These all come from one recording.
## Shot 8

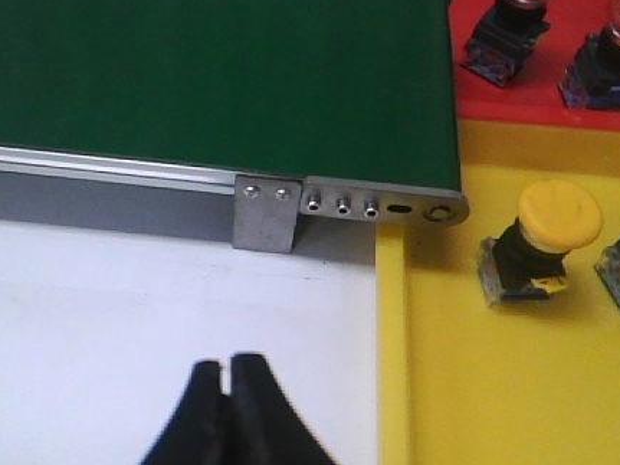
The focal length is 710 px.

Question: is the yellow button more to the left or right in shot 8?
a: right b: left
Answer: a

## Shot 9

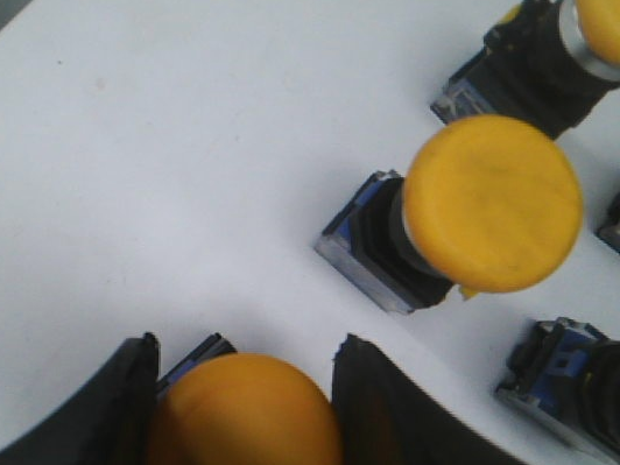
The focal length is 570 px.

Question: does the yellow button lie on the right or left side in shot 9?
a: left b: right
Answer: b

